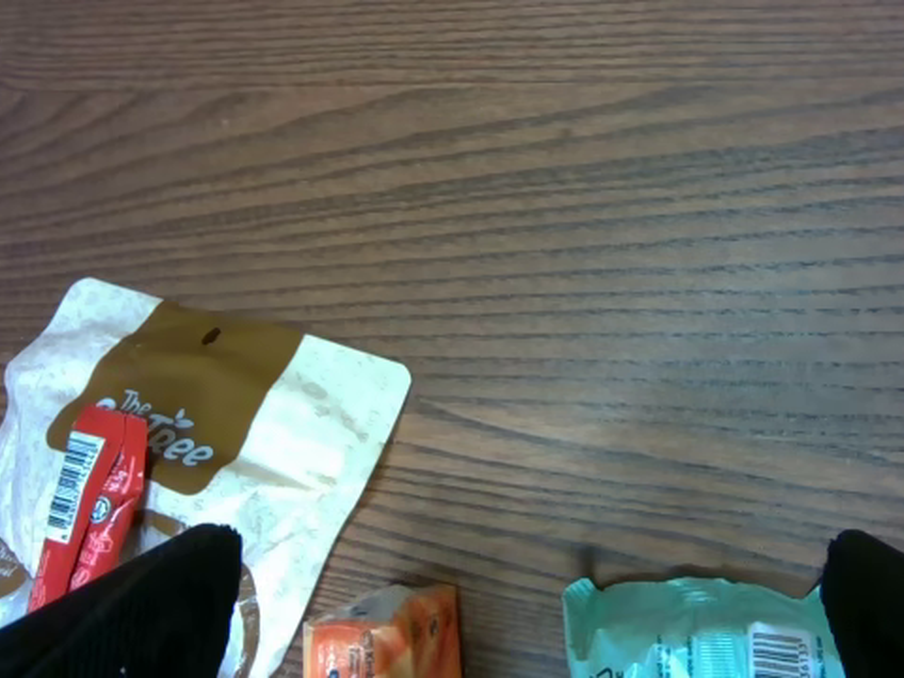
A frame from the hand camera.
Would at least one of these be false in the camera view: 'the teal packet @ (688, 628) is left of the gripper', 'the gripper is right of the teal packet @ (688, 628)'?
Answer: yes
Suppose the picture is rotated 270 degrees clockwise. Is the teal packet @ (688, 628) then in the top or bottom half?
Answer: top
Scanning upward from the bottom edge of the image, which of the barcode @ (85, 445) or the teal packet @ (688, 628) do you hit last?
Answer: the barcode
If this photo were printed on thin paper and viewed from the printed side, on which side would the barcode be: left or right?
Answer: left
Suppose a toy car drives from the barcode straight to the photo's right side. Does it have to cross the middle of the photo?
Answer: yes
